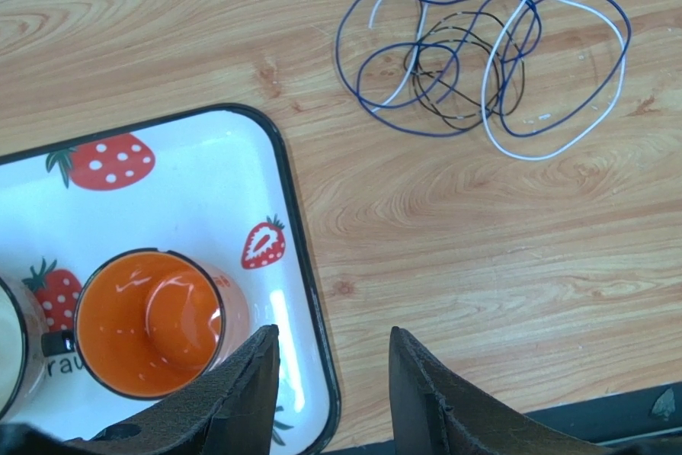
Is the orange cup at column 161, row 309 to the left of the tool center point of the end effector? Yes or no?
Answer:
Yes.
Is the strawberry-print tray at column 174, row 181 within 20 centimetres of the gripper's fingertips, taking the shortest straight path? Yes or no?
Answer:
No.
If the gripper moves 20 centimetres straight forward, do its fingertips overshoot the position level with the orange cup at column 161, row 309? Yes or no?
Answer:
Yes.
